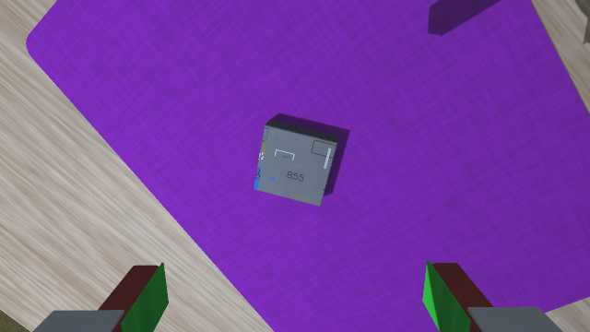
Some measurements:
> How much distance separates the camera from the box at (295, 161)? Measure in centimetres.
33.7 cm
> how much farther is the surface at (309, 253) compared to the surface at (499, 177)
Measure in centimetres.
6.6 cm
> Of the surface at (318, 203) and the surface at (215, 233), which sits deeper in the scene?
The surface at (215, 233)
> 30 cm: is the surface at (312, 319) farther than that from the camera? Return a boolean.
True
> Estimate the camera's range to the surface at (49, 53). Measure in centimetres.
36.2 cm
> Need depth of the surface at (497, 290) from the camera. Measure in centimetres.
38.0 cm
